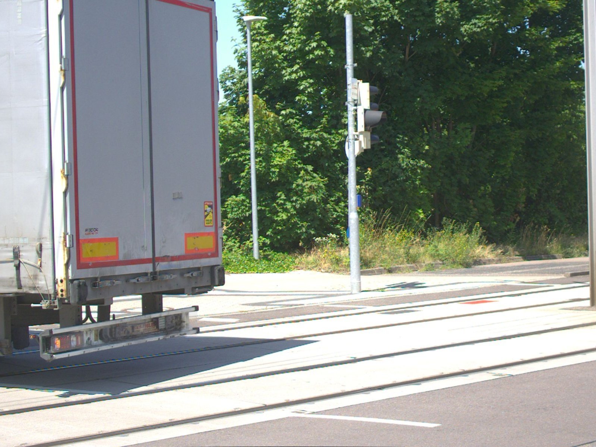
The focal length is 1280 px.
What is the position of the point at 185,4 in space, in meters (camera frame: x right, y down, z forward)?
(-1.02, -1.98, 11.60)

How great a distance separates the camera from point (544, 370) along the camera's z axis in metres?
12.0

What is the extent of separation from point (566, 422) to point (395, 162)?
20.9 meters

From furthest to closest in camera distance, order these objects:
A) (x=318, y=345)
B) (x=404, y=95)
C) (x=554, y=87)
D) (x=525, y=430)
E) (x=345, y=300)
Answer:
1. (x=554, y=87)
2. (x=404, y=95)
3. (x=345, y=300)
4. (x=318, y=345)
5. (x=525, y=430)

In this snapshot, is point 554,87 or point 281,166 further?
point 554,87

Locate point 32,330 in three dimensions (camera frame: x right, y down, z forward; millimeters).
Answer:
(-2378, 954, 11398)

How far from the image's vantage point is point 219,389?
444 inches

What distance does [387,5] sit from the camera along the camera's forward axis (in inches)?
1122

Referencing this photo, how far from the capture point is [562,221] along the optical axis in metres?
34.9

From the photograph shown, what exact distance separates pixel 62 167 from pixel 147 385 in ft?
7.41

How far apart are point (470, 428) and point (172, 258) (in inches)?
140

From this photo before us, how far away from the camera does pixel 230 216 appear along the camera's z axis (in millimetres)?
12173

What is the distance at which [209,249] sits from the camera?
1189 cm

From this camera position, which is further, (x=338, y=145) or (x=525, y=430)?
(x=338, y=145)

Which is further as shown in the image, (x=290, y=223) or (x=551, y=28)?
(x=551, y=28)

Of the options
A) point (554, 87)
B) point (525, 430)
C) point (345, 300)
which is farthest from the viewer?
point (554, 87)

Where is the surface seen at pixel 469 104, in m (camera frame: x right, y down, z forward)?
(4.18, -2.89, 31.15)

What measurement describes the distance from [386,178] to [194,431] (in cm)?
2063

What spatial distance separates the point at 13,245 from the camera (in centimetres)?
1103

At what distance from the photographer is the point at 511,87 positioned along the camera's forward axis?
31686 millimetres

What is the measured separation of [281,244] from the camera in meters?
28.7

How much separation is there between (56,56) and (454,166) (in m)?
21.8

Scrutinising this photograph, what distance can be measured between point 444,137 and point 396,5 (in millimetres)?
3629
